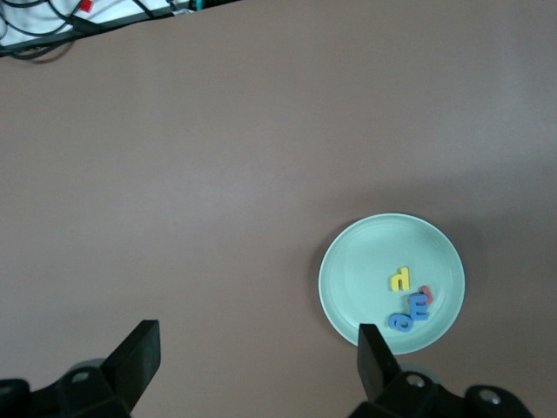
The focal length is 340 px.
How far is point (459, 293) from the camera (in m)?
0.46
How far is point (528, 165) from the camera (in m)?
0.47
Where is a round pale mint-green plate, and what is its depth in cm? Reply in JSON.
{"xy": [378, 246], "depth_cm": 48.3}
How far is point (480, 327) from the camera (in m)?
0.48
